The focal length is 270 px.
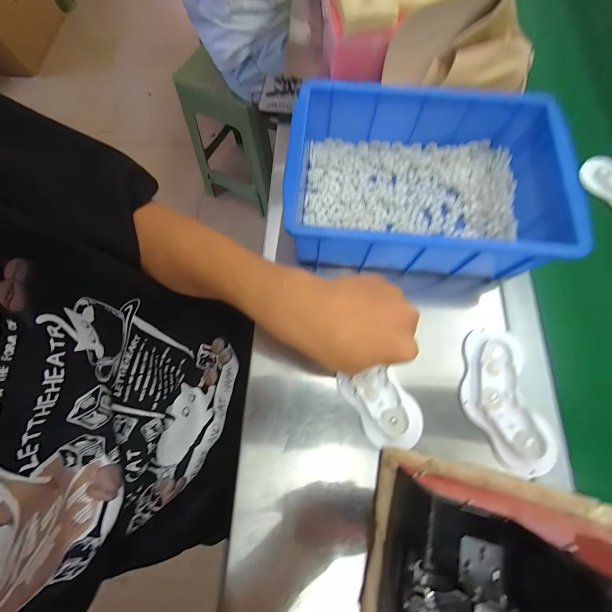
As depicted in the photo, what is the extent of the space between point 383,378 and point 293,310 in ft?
0.50

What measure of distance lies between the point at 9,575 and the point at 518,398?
0.43m

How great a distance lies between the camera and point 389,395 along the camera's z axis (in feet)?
0.97

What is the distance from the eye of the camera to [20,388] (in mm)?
172

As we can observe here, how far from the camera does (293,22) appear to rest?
630 millimetres

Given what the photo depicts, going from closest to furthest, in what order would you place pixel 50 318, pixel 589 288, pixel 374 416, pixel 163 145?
pixel 50 318 < pixel 374 416 < pixel 589 288 < pixel 163 145

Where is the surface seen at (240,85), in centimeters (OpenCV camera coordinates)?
(-18.1, -61.5, 74.6)

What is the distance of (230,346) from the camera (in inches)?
13.90

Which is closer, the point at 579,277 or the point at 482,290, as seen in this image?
the point at 482,290

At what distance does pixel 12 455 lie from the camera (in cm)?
17.6

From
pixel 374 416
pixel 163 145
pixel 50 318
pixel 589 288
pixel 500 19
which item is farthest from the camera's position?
pixel 163 145

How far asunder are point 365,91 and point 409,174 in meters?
0.12

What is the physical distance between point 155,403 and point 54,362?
0.384 ft

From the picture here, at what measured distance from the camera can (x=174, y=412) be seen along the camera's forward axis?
31.8 centimetres

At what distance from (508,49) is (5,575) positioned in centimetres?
69.7

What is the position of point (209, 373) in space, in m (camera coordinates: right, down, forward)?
(-0.123, 0.087, 0.343)

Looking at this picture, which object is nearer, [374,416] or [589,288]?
[374,416]

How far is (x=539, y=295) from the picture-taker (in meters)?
0.54

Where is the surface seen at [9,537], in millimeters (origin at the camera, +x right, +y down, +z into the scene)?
(-185, 145, 167)

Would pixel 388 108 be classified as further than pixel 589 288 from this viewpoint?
No

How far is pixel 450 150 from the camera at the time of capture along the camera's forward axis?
367 millimetres

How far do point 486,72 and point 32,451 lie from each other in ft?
2.06

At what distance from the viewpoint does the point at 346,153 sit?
0.37 meters
